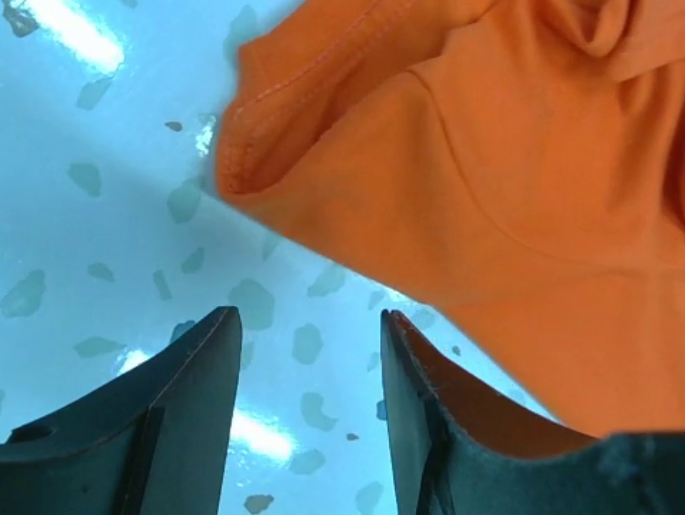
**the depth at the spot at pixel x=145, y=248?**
18.0cm.

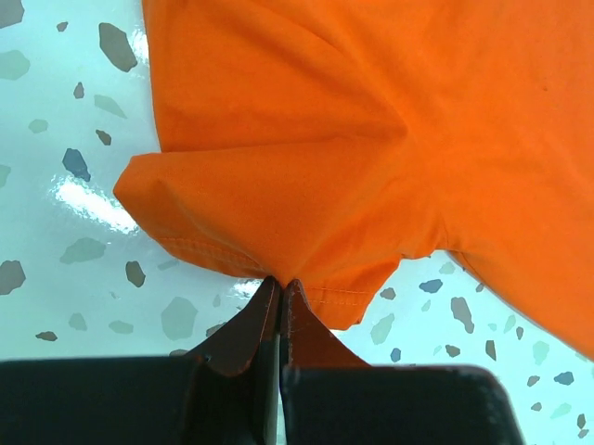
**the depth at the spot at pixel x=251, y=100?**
17.5cm.

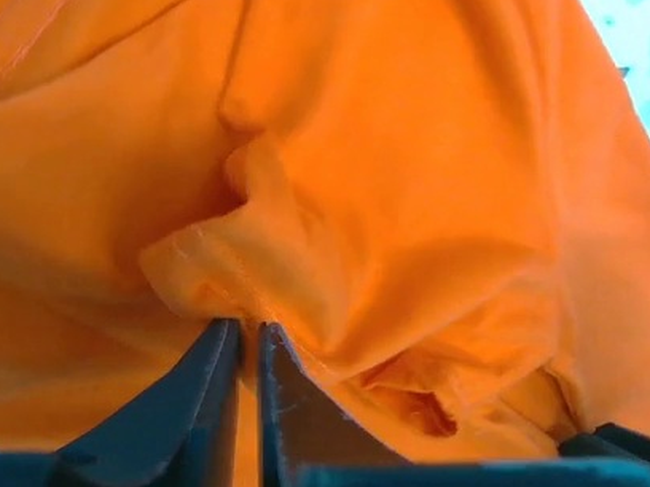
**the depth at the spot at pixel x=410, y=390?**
19.9cm.

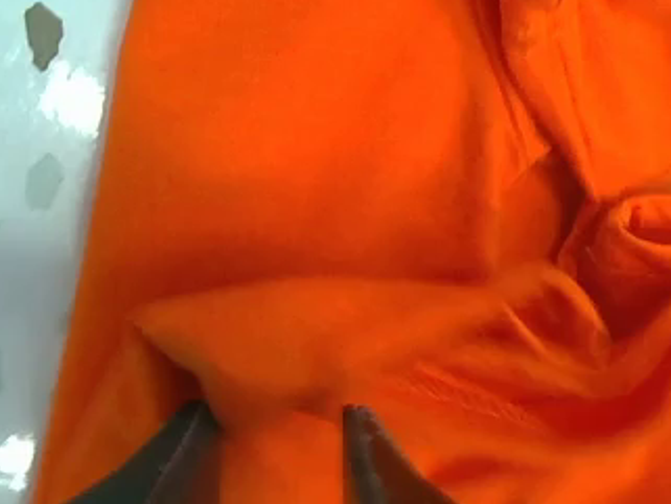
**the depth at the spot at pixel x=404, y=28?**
18.6cm.

